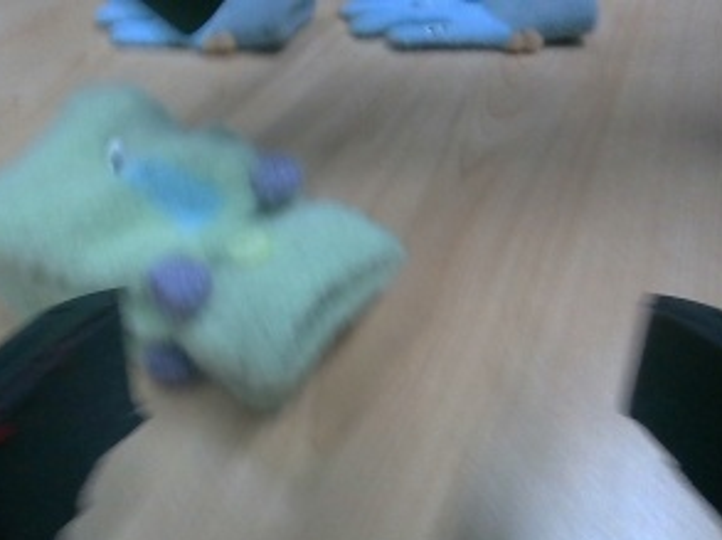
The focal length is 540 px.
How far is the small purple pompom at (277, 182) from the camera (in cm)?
16.5
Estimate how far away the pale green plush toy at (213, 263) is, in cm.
15.0
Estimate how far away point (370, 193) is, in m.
0.209
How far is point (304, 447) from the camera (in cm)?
14.2
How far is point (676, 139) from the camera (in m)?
0.227
